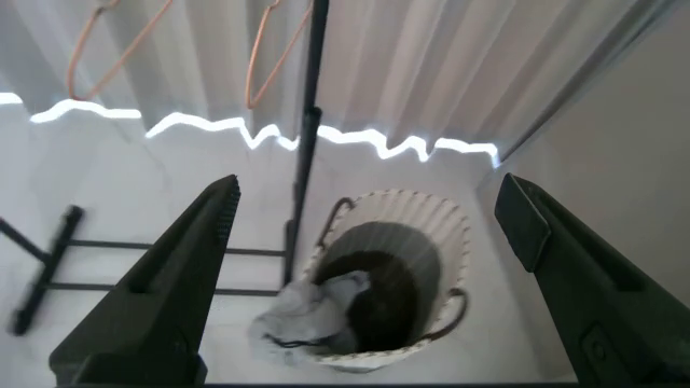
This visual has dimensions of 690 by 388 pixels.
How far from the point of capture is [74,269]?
106.0cm

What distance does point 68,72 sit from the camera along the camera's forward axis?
1241mm

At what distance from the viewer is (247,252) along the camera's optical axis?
1.182 m

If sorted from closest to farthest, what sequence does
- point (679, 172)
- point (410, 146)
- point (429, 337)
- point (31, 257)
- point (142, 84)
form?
point (429, 337) → point (679, 172) → point (31, 257) → point (142, 84) → point (410, 146)

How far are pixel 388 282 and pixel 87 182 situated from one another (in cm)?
111.3

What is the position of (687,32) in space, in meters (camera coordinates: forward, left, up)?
(0.849, -0.854, 0.400)

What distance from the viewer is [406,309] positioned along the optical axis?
108.3cm

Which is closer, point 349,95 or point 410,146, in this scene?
point 349,95

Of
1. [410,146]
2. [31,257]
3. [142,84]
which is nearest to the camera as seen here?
[31,257]

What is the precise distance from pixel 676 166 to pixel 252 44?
1239mm

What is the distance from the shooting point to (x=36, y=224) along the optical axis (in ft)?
3.650

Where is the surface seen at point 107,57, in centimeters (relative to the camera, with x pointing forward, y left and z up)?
(120.6, 82.5, 48.0)

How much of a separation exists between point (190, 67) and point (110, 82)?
0.329 meters

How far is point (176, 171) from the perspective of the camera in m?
1.311

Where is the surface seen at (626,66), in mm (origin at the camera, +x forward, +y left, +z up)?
(986, -820, 369)

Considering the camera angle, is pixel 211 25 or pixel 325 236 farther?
pixel 211 25

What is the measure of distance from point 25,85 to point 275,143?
0.910 m

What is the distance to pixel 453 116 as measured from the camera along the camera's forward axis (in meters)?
1.464

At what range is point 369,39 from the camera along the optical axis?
3.874ft

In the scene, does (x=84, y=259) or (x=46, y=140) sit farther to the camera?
(x=46, y=140)

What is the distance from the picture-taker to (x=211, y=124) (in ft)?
4.725

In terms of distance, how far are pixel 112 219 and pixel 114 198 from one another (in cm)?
8.3

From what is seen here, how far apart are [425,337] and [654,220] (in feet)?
2.287
